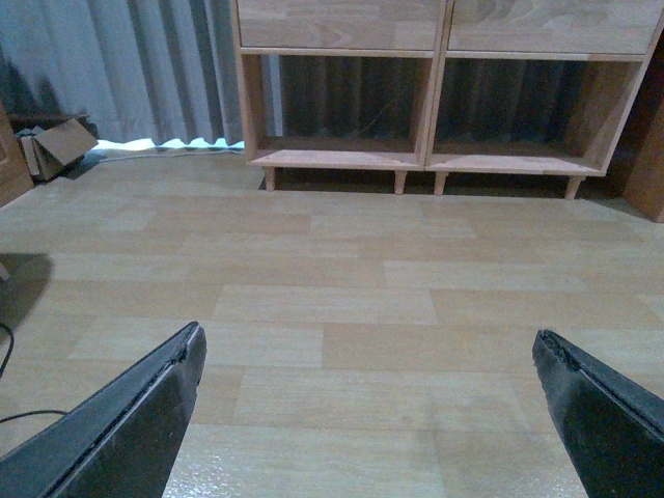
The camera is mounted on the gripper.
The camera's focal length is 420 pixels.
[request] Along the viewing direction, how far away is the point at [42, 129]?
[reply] Somewhere near 165.5 centimeters.
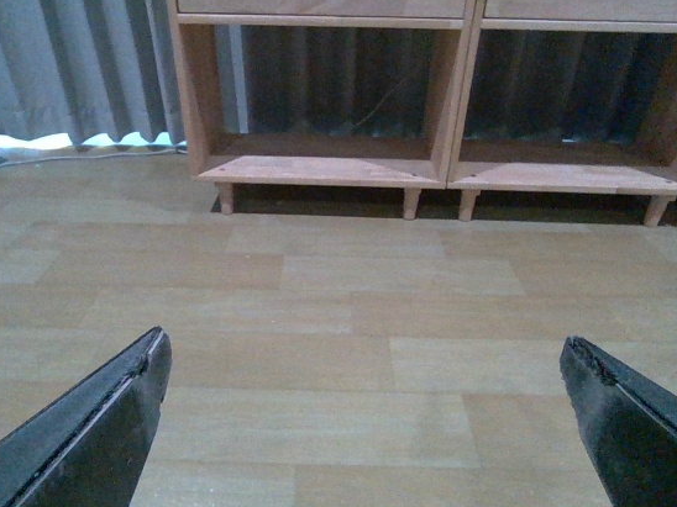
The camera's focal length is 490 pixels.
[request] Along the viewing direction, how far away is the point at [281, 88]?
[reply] Somewhere near 134.9 centimeters.
